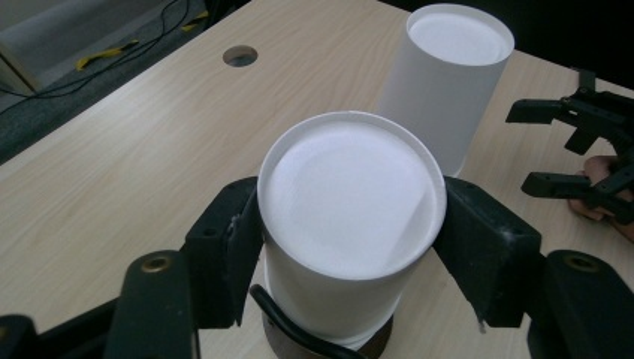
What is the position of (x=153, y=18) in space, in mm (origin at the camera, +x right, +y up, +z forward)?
(-857, 842, 1679)

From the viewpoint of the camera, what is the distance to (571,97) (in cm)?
29.2

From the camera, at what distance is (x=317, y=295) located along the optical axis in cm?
8.9

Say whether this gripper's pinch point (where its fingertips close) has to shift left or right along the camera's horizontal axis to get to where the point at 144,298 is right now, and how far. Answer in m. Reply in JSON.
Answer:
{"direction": "left", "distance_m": 0.040}

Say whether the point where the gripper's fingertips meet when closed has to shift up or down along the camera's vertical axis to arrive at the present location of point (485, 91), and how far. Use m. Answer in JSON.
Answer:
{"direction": "up", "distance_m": 0.052}

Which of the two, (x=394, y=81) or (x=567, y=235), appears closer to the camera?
(x=394, y=81)

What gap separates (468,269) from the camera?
0.08 m

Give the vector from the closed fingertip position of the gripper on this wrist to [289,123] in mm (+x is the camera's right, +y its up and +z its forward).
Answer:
(-44, 76, 280)

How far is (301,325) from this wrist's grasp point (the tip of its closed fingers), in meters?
0.06

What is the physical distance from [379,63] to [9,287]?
47.5 cm

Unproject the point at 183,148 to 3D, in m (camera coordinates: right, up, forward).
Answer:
(-0.153, 0.035, 0.368)

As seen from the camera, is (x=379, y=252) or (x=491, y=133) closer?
(x=379, y=252)

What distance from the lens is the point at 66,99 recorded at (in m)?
1.33

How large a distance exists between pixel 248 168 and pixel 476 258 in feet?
0.99

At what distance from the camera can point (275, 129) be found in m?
0.39

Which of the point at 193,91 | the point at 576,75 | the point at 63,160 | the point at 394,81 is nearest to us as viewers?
the point at 394,81

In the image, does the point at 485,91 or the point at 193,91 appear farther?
the point at 193,91

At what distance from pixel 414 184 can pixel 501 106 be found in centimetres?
39.4

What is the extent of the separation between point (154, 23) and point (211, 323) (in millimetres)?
1968

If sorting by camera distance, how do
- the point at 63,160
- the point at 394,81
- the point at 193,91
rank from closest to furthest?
the point at 394,81, the point at 63,160, the point at 193,91

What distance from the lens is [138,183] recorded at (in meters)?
0.34

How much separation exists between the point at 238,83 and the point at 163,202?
190mm

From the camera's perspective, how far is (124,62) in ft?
4.84

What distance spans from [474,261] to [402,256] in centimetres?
1.7

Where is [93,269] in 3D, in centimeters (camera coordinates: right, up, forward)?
(-20.2, -8.1, 29.0)

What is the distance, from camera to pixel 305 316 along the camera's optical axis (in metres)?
0.11

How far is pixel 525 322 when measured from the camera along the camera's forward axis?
275 mm
